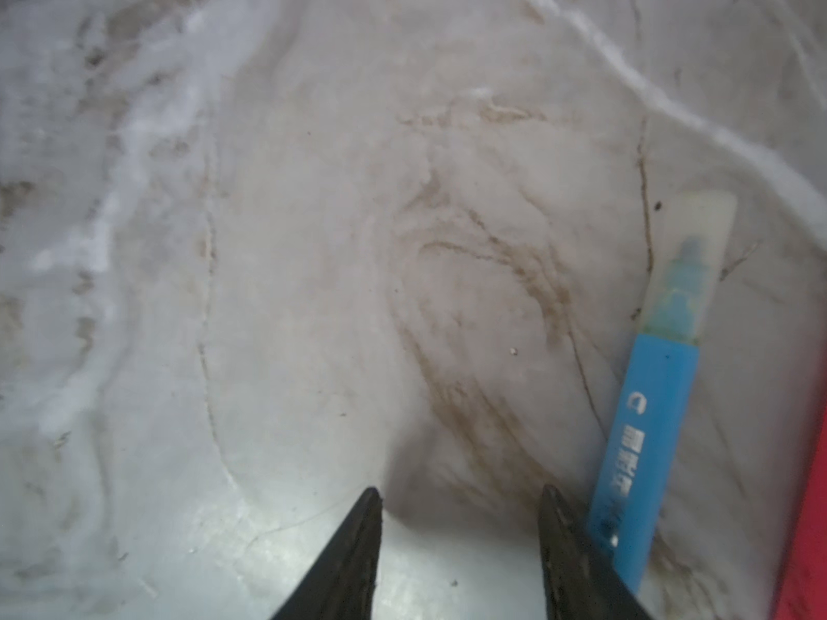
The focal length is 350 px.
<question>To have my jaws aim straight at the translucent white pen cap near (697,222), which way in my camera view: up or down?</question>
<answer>up</answer>
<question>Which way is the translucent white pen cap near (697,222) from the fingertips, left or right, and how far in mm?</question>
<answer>68 millimetres to the right</answer>
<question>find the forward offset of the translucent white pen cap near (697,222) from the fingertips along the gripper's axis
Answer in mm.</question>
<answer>~35 millimetres</answer>
